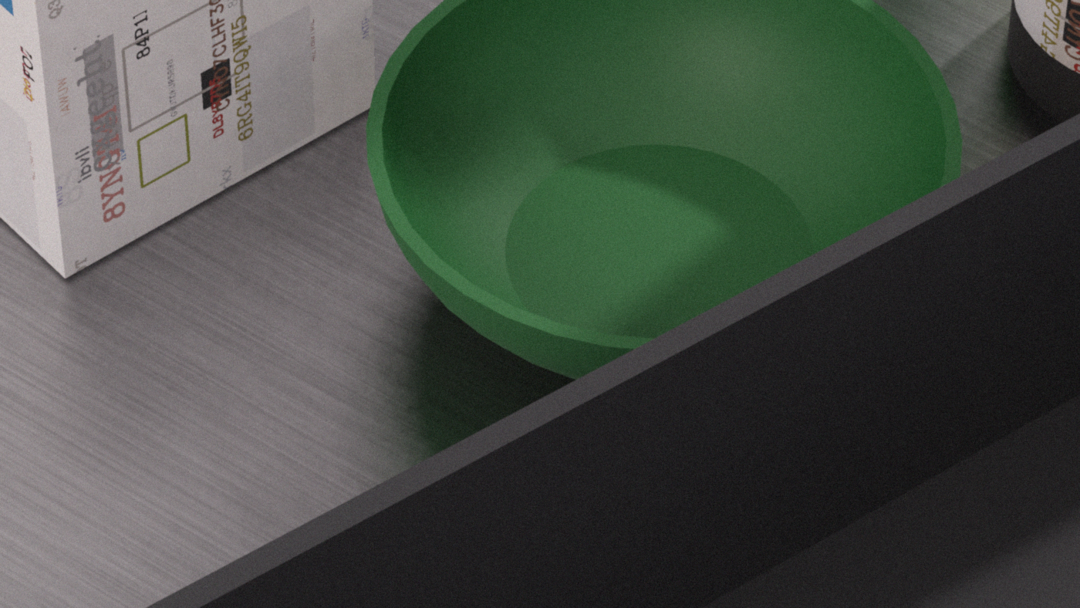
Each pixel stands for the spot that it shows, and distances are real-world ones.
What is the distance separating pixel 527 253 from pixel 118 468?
3.64 inches

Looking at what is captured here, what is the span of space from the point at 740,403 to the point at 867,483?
0.05 meters

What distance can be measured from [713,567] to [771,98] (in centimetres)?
12.3

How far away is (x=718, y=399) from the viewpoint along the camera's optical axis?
0.71 m

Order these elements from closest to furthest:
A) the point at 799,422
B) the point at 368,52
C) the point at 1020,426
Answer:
1. the point at 799,422
2. the point at 1020,426
3. the point at 368,52

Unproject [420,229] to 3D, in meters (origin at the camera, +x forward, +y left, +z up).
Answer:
(0.795, 0.023, 0.014)

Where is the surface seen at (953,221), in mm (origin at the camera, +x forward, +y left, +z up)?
(724, -71, 14)

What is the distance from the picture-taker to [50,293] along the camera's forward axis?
0.81 m

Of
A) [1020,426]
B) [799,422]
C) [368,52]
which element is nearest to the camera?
[799,422]

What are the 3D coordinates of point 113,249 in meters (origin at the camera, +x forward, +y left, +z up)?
(0.816, 0.083, 0.011)

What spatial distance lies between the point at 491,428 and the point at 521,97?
0.16m

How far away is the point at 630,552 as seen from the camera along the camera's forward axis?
72.6 cm

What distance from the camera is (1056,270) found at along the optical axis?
2.478 feet

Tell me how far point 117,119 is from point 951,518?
0.17m

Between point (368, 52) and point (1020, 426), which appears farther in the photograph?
point (368, 52)

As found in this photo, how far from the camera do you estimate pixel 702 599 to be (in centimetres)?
75.0

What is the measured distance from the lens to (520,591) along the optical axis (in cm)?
71.2

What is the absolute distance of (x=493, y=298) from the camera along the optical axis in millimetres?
760

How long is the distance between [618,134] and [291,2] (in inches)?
2.85

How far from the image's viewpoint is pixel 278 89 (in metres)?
0.82

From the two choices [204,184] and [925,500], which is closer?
[925,500]

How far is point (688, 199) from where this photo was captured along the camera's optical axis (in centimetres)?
82.3
